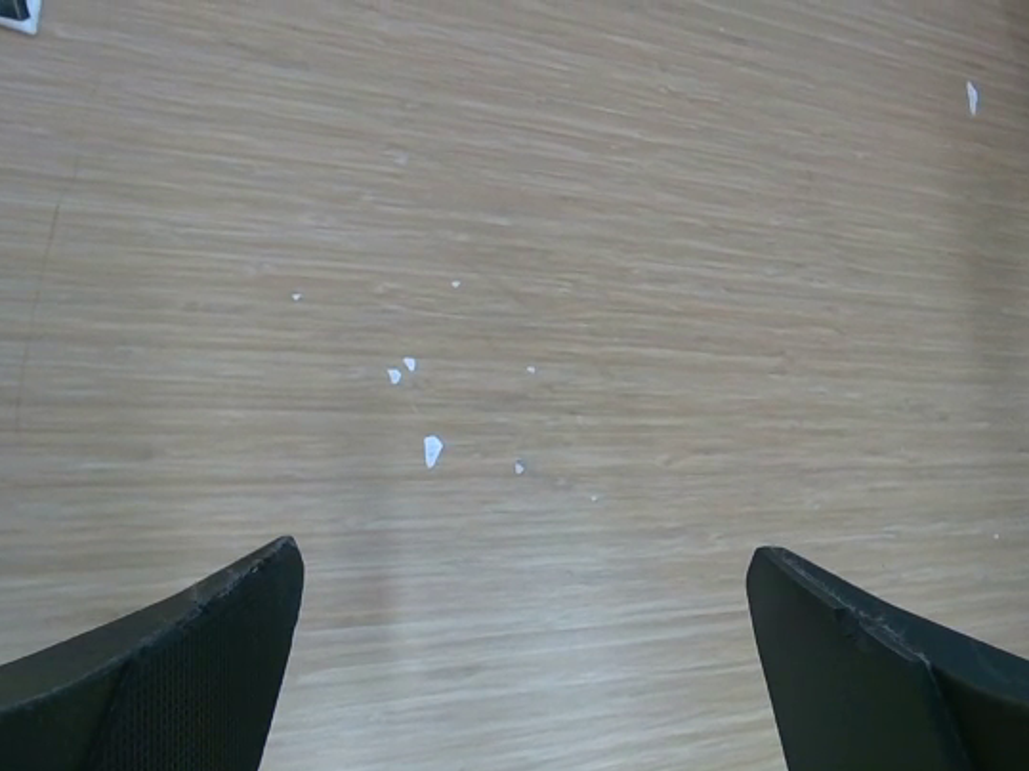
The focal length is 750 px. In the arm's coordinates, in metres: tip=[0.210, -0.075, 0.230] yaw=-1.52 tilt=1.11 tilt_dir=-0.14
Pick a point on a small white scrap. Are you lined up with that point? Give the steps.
Small white scrap: pixel (434, 447)
Where the gripper would land, going straight down: (359, 586)
Error right in the image ≈ 0.034 m
Error up in the image ≈ 0.069 m
Image right, in the arm's axes = (cos(yaw), sin(yaw)) = (cos(-1.52), sin(-1.52)) = (0.051, -0.999)
Image up, in the arm's axes = (-sin(yaw), cos(yaw)) = (0.999, 0.051)
Move = error right · image right + error up · image up = 0.034 · (0.051, -0.999) + 0.069 · (0.999, 0.051) = (0.071, -0.030) m
Target = tip + move = (0.210, -0.075) + (0.071, -0.030) = (0.281, -0.105) m
Length of the move = √(0.071² + (-0.030)²) = 0.077 m
Lined up (within 0.02 m)? 0.077 ≥ 0.02, so no
